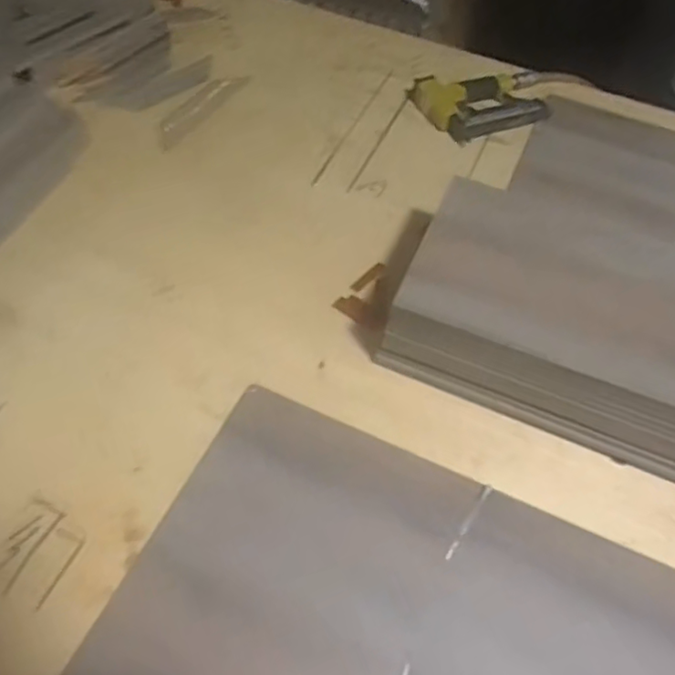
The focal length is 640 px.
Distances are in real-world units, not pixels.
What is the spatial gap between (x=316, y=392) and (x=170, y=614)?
27.9 centimetres

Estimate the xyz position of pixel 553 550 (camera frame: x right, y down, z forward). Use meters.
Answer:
(0.217, 0.214, 0.641)

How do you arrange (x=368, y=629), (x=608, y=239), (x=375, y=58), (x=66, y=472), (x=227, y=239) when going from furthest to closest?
(x=375, y=58), (x=227, y=239), (x=608, y=239), (x=66, y=472), (x=368, y=629)

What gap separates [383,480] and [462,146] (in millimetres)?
615

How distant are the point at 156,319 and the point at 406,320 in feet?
0.985

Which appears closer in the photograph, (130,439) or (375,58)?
(130,439)

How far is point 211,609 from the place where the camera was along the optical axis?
57.0 cm

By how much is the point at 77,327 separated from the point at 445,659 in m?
0.536

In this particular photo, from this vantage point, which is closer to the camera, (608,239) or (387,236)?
(608,239)

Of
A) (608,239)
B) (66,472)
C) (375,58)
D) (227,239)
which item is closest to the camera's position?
(66,472)

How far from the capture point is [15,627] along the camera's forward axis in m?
0.565

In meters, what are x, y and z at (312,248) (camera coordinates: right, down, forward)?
(-0.034, -0.121, 0.870)

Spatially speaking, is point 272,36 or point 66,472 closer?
point 66,472

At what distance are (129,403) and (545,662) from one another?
492 millimetres

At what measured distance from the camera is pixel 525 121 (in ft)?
3.594

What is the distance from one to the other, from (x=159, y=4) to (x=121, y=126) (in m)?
0.431

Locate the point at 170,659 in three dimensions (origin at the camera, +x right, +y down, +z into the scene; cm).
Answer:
(-14.6, 28.0, 55.4)

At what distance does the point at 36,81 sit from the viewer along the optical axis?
1001mm

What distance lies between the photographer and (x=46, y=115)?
0.906 meters

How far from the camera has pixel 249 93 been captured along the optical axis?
108.9 centimetres

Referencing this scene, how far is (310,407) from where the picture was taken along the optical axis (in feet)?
2.382

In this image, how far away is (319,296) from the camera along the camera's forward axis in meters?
0.818

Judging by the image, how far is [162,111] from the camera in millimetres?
1010
